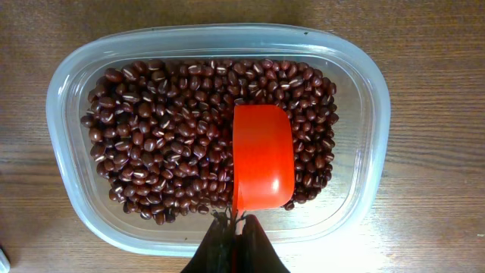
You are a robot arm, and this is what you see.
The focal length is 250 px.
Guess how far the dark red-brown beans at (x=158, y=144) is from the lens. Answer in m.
0.133 m

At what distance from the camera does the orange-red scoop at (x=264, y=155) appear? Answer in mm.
113 mm

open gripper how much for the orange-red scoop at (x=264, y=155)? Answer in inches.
1.1 in

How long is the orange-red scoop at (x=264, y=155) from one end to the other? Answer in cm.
5.1 cm

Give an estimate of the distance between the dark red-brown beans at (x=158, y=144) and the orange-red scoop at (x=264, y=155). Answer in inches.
2.3 in

